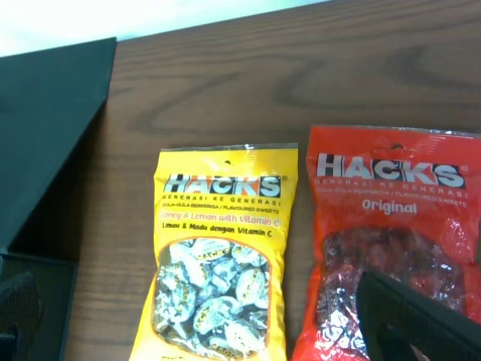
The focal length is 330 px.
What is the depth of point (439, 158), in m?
0.212
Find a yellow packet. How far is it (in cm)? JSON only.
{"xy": [223, 188], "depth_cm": 24.7}
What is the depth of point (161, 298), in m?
0.233
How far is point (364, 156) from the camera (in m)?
0.226
